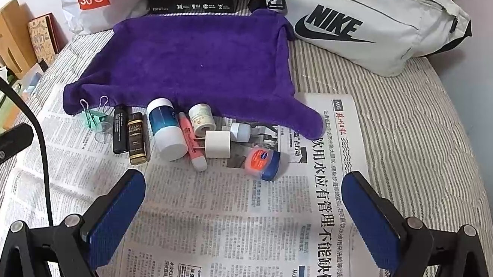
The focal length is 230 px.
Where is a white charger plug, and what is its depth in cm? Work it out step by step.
Location: (217, 143)
Edges: (213, 130), (213, 157)
Size in the image = 157 - 130 = 27 px
Real size ~ 3.2 cm
Distance from the camera = focal length * real size / size in the image = 230 * 3.2 / 27 = 27.3 cm
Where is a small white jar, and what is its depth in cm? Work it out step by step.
Location: (200, 116)
Edges: (197, 104), (205, 130)
Size in the image = sqrt((205 - 197)**2 + (130 - 104)**2) = 27 px
Real size ~ 3.4 cm
Distance from the camera = focal length * real size / size in the image = 230 * 3.4 / 27 = 29.0 cm
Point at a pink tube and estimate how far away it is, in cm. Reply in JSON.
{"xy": [191, 141], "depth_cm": 27.2}
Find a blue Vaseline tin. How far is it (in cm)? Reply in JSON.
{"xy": [262, 162], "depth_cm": 24.4}
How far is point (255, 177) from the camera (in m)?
0.254
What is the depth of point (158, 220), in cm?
21.2
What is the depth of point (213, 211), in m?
0.221
